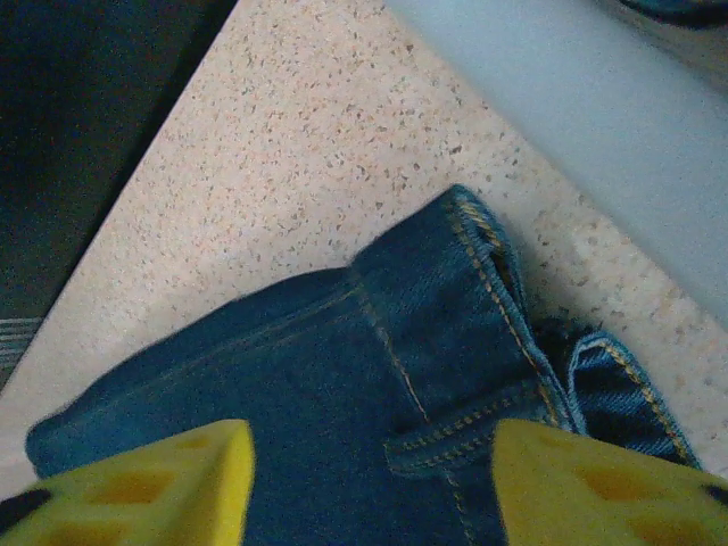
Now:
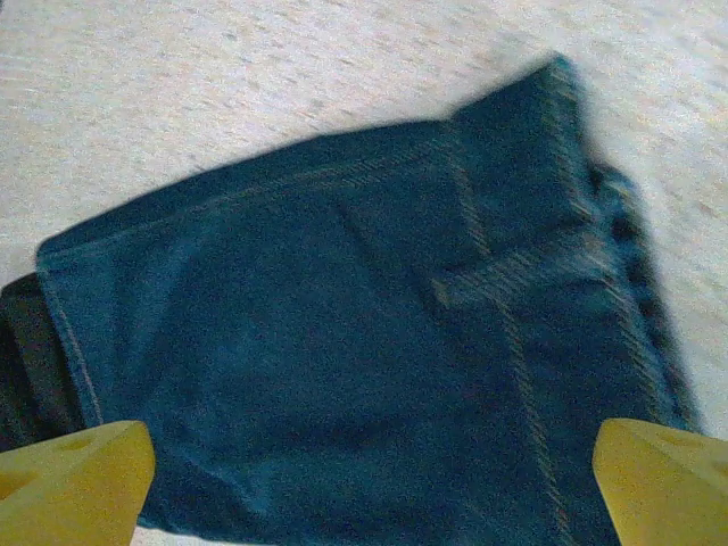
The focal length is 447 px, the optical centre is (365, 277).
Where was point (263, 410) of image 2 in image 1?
out of view
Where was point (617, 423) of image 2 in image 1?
on the gripper
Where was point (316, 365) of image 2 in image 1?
out of view
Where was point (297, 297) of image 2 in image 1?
out of view
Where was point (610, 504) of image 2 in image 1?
on the gripper
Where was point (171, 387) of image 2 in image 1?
out of view
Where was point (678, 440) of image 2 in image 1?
on the gripper
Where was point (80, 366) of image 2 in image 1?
out of view
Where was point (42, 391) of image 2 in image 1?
out of view
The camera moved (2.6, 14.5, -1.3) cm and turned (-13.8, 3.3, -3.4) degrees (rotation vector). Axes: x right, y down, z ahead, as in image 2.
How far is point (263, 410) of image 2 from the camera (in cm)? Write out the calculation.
Match in image 1: out of view, so can't triangulate
Estimated depth ~ 27.0 cm
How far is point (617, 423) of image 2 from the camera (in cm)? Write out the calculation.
Match in image 1: it moves with the camera, so can't triangulate
Estimated depth ~ 8.6 cm
